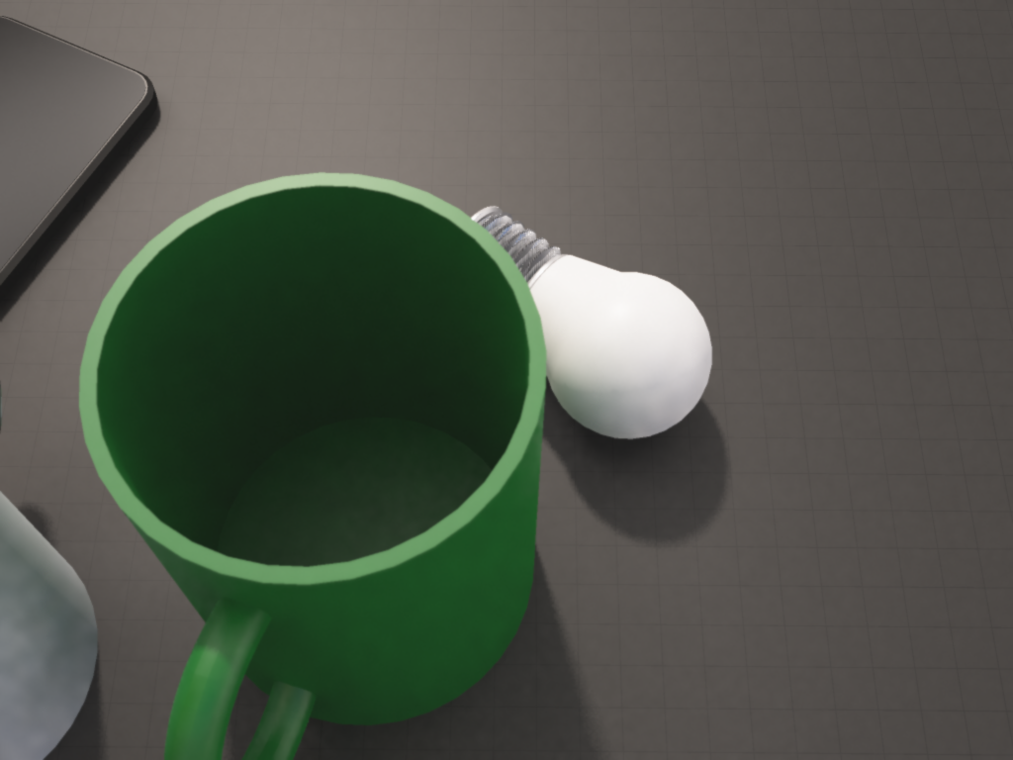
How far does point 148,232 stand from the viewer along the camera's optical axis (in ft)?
1.186

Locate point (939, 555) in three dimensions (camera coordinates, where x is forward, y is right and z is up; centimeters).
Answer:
(31.6, 11.1, -4.5)

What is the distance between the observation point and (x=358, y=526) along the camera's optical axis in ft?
1.032

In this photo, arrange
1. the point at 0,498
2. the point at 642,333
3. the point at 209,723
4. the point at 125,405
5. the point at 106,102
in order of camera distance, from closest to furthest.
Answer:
the point at 209,723 → the point at 125,405 → the point at 0,498 → the point at 642,333 → the point at 106,102

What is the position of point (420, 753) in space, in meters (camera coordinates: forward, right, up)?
(0.293, -0.020, -0.089)

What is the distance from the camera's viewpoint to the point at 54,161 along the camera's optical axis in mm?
363

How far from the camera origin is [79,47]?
385mm

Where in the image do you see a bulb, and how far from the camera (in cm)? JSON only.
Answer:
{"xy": [610, 336], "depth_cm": 29.8}

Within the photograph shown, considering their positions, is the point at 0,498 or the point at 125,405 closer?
the point at 125,405

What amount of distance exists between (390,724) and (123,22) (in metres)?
0.244

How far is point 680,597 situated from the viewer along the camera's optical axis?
31.0 centimetres

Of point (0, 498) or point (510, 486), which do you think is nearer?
point (510, 486)

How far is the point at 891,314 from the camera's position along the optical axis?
349mm

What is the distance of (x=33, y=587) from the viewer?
0.862 ft

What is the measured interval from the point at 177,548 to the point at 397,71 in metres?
0.225

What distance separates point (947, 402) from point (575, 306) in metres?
0.110

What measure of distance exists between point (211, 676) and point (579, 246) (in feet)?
0.621

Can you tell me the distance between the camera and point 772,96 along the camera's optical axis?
0.385 m
